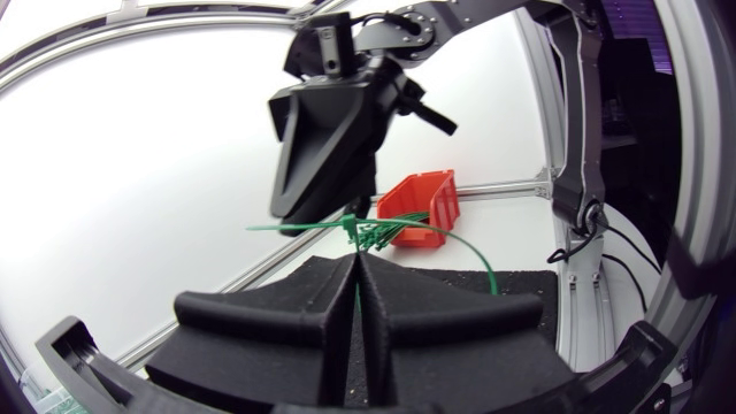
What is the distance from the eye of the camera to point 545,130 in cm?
54.1

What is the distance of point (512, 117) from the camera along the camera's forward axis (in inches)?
24.55

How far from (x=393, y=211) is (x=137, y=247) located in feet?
2.125

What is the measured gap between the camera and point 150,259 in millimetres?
456

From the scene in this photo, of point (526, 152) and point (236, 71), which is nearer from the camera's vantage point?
point (526, 152)

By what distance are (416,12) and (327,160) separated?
19.2cm

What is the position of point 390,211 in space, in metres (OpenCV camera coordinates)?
(0.083, 0.059, 0.645)

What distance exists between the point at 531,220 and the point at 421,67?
1.754ft

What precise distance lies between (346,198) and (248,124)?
0.661 m

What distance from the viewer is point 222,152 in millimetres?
643

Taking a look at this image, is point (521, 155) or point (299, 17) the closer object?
point (521, 155)

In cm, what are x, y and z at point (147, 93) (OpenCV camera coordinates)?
(-52.5, -23.5, 46.6)

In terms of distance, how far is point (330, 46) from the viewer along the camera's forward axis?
138 mm

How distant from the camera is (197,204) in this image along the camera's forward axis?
1.887ft

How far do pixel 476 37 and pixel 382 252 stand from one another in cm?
64.4

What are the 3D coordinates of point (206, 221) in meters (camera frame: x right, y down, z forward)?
(-0.390, 0.088, 0.592)

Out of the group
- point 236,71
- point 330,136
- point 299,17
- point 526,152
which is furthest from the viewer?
point 299,17

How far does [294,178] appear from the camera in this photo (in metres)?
0.128

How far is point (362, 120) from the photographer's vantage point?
14.4cm

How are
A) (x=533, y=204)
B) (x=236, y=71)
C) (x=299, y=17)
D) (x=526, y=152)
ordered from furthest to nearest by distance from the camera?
(x=299, y=17), (x=236, y=71), (x=526, y=152), (x=533, y=204)

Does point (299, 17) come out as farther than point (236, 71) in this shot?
Yes

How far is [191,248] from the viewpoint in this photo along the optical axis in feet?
1.798

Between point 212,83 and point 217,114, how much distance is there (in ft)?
0.317
